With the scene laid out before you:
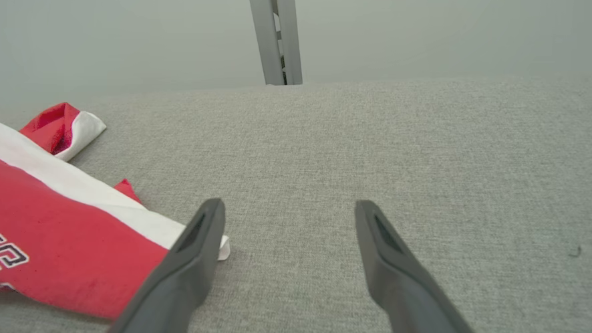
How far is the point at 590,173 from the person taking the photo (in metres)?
0.200

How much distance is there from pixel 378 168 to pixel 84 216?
17.5cm

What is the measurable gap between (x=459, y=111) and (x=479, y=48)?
1.243ft

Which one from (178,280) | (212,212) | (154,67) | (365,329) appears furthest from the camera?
(154,67)

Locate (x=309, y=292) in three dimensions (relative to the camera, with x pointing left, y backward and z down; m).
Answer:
(-0.006, -0.153, 0.059)

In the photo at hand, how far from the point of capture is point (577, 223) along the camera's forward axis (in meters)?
0.172

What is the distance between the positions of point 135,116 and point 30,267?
0.679 feet

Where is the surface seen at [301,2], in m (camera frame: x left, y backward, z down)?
(-0.009, -0.570, -0.277)

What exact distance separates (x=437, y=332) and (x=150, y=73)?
736mm

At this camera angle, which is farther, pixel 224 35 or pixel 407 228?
pixel 224 35

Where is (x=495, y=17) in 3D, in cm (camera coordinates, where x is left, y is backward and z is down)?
(-31.2, -53.9, -23.3)

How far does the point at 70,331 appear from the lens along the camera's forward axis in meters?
0.148

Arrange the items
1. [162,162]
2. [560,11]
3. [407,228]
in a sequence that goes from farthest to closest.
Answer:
[560,11] → [162,162] → [407,228]

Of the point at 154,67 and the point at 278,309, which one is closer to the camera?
the point at 278,309

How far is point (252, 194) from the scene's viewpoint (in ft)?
0.683

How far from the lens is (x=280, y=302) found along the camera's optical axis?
0.495 ft

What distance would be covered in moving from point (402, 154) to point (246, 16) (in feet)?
1.578

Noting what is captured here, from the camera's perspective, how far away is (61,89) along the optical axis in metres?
0.727

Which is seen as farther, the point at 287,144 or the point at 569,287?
the point at 287,144

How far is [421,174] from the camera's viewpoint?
21.0 cm

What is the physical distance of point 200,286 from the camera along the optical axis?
80 millimetres

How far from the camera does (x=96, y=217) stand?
0.557ft

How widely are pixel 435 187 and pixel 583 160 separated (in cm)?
9.6
